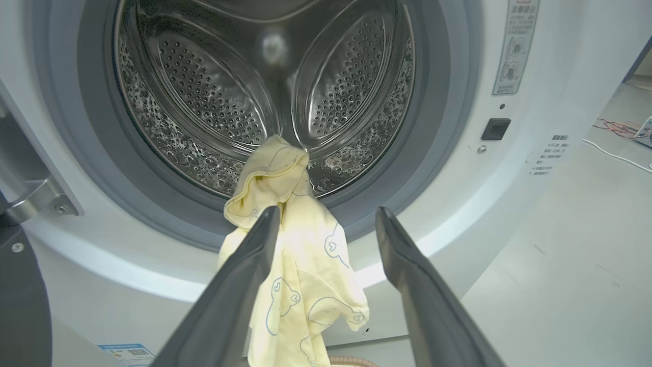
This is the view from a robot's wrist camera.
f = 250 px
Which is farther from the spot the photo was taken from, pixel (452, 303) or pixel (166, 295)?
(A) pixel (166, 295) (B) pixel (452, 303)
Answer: A
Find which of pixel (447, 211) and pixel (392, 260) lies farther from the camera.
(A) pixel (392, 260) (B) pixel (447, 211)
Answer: B
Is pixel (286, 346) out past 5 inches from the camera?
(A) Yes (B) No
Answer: A
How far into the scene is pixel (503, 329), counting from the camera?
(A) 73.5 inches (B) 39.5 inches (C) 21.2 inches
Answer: C
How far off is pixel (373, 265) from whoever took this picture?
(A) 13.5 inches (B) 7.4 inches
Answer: A
